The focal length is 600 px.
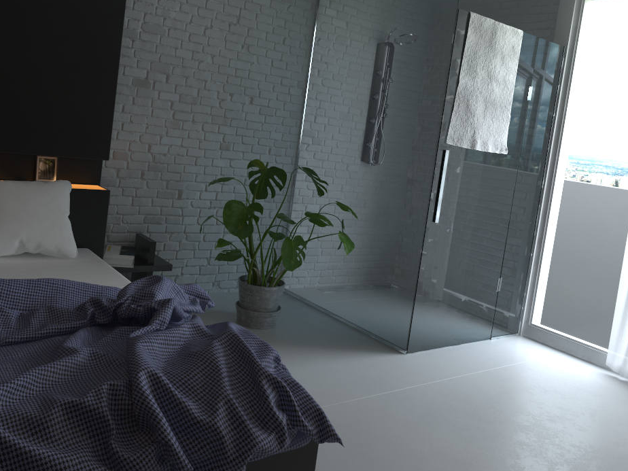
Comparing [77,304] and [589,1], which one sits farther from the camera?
[589,1]

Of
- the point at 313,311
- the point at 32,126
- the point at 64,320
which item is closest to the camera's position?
the point at 64,320

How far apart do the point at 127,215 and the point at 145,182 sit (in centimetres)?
24

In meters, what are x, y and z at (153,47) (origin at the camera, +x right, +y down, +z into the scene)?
(-1.04, -1.22, 3.79)

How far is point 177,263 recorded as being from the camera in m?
4.25

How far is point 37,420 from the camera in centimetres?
140

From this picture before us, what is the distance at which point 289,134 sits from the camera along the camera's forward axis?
4.58 meters

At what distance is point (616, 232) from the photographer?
3.97 metres

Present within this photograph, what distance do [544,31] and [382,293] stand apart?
7.59 ft

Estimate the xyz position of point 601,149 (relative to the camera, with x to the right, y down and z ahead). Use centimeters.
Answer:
(195, -58, 403)

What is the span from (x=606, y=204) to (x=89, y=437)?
364 centimetres

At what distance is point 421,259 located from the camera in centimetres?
366

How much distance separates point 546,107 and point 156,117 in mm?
2676

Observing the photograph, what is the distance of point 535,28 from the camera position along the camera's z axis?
4396mm

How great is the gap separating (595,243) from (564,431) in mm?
1559

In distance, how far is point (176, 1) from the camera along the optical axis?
381 cm

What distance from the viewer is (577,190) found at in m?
4.18

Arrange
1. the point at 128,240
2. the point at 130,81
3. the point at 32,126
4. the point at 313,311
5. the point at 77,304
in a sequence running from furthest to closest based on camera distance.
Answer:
1. the point at 313,311
2. the point at 128,240
3. the point at 130,81
4. the point at 32,126
5. the point at 77,304

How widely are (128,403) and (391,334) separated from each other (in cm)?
254

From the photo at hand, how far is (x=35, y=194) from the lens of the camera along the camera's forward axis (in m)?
3.12

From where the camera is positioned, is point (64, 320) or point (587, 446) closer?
point (64, 320)

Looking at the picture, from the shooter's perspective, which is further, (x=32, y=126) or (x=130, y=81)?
(x=130, y=81)

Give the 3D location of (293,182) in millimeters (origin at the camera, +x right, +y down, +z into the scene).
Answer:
(-157, -417, 4690)
